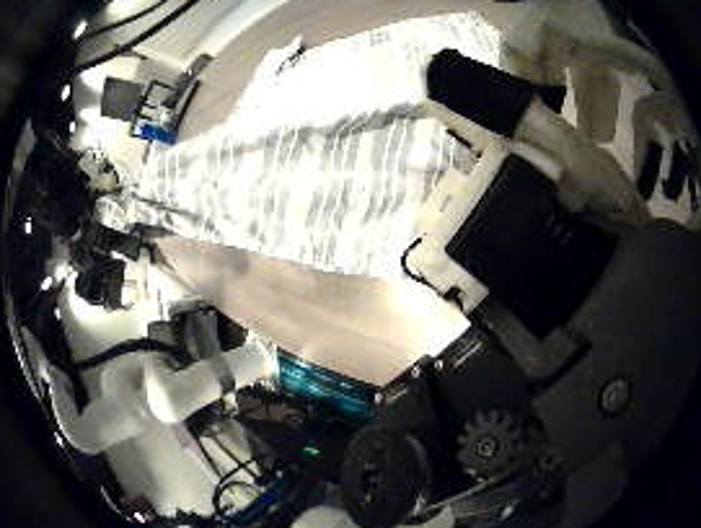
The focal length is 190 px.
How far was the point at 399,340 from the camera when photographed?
0.240 meters

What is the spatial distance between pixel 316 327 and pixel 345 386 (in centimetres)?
20.2

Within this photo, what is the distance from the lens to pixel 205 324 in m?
1.193

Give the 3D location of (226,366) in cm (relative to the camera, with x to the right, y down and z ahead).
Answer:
(-28.7, 24.1, 38.0)

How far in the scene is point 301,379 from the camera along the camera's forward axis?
45.1cm

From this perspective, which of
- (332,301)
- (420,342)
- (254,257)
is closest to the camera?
(420,342)

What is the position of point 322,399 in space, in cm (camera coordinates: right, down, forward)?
(-7.1, 33.4, 42.5)

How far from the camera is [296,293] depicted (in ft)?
1.029

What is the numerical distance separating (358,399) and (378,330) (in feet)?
0.811

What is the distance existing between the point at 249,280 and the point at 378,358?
0.284 metres

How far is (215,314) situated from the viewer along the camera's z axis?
166.9cm

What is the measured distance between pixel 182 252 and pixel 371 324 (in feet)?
2.292

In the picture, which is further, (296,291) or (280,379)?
(280,379)

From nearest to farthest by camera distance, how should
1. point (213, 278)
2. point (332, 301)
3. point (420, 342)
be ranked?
point (420, 342) → point (332, 301) → point (213, 278)

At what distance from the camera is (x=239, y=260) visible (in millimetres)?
383

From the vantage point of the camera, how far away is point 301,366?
445 millimetres

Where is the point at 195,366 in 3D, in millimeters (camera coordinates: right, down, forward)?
(-345, 234, 336)

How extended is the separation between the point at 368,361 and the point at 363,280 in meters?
0.116

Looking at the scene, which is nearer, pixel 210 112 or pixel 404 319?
pixel 404 319

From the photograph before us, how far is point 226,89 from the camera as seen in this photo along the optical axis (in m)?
0.446

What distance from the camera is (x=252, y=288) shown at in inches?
14.50

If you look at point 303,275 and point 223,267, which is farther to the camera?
point 223,267

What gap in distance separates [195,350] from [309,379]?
1.528m
